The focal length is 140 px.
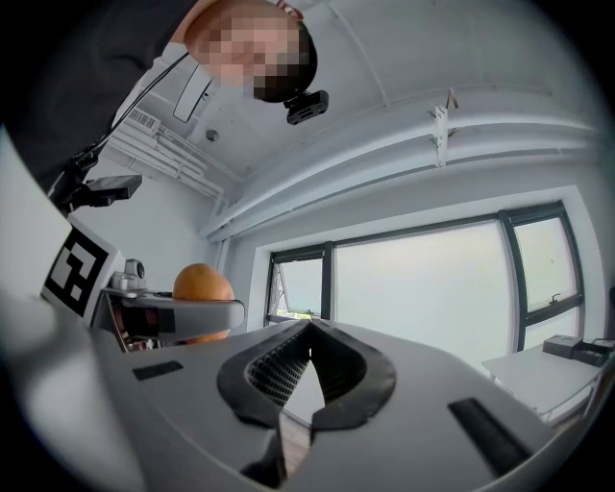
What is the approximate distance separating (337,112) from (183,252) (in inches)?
111.07

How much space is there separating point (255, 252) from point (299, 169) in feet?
4.007

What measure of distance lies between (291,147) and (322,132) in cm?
48.6

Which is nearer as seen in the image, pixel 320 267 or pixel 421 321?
pixel 421 321

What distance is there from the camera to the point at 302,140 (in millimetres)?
1718

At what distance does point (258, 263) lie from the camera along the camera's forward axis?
1.751m

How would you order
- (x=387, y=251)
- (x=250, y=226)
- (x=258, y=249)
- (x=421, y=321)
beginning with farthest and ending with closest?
(x=258, y=249), (x=250, y=226), (x=387, y=251), (x=421, y=321)

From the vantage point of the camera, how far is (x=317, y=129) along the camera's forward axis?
5.078 feet

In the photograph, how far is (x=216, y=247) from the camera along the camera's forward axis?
223.7 cm

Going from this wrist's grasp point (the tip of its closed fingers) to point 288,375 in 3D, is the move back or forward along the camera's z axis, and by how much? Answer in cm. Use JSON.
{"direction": "back", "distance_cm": 2.9}

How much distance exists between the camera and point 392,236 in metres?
1.170

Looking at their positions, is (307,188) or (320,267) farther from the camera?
(320,267)

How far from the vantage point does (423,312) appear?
90.6 centimetres

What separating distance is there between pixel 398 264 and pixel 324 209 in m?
0.819

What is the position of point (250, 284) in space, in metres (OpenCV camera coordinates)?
(-0.724, 0.474, 1.630)

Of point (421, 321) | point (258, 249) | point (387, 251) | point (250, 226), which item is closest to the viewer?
point (421, 321)

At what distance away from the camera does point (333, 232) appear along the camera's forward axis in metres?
1.243

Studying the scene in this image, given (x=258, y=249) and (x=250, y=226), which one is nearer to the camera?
(x=250, y=226)

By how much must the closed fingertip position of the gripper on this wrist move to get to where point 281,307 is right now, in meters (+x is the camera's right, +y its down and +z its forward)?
(-0.400, 0.803, 1.765)

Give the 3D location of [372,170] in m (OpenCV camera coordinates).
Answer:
(0.382, -0.466, 0.810)

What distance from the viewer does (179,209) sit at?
178.2 centimetres

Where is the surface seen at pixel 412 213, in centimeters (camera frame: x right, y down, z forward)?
(70.1, -21.7, 87.3)

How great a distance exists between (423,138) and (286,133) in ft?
5.398

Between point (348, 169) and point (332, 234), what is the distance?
596 mm

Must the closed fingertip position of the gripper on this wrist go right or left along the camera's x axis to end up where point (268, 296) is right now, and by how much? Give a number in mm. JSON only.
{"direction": "left", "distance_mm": 531}

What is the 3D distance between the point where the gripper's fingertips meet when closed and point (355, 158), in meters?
1.024

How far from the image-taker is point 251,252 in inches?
71.11
